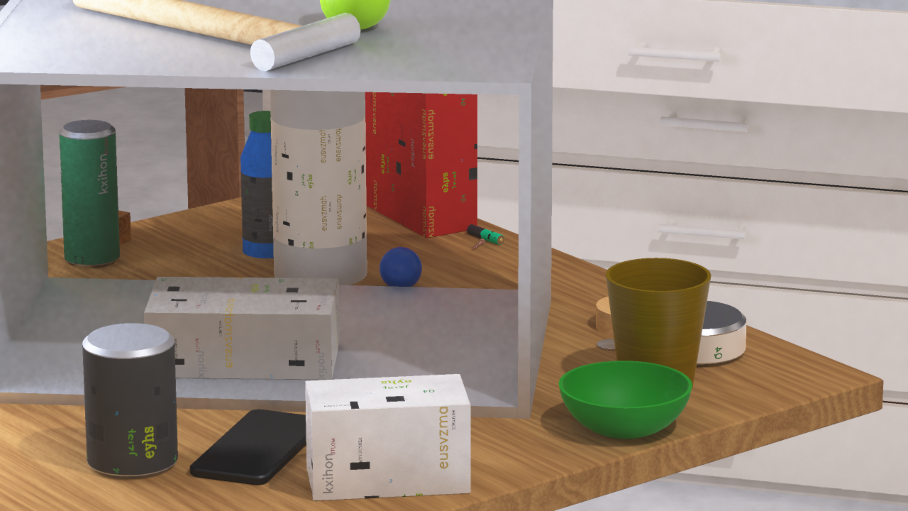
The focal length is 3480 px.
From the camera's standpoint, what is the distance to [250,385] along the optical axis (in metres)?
2.985

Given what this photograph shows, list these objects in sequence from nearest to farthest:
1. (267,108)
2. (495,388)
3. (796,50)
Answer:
(495,388)
(796,50)
(267,108)

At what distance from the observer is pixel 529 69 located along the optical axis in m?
2.879

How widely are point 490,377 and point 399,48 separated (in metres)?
0.296

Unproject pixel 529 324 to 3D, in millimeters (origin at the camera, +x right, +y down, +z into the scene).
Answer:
(63, 58, 2908)

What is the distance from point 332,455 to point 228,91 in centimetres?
180.8

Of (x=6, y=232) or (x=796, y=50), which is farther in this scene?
(x=796, y=50)

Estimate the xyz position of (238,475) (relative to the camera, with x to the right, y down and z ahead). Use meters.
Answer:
(-0.173, 0.177, 2.800)

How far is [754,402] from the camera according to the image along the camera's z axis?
2.970 meters

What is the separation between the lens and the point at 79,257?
3.303 m

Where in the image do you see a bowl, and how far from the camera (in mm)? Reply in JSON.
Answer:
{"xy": [625, 397], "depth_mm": 2947}

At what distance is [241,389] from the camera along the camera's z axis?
297.3 centimetres

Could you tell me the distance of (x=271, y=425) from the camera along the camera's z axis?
114.17 inches

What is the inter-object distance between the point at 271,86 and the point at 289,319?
0.227 metres

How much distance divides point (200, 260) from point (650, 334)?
0.558 metres

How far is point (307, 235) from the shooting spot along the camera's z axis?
3.236m

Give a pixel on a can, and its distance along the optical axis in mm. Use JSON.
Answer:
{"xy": [89, 194], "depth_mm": 3281}

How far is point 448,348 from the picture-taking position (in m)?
3.068
